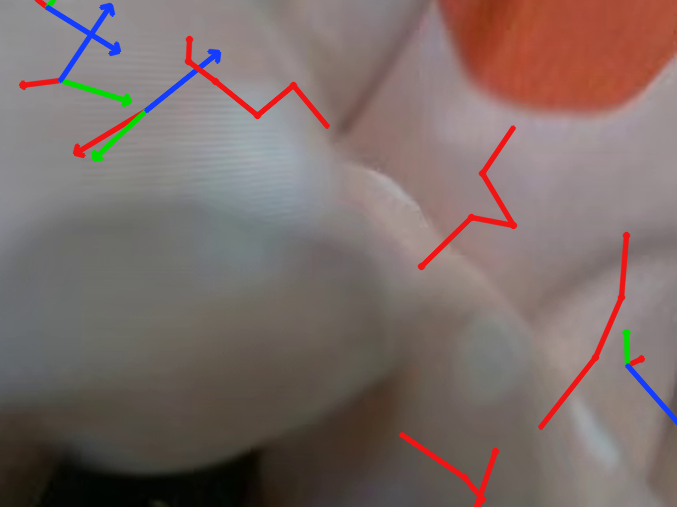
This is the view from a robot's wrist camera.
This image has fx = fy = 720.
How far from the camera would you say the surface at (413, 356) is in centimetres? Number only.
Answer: 6.7
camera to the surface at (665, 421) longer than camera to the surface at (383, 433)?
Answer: Yep
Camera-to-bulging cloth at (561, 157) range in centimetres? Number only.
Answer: 8.7
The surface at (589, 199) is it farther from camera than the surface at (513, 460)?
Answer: Yep
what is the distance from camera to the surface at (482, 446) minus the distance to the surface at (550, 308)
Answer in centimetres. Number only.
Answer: -2.6
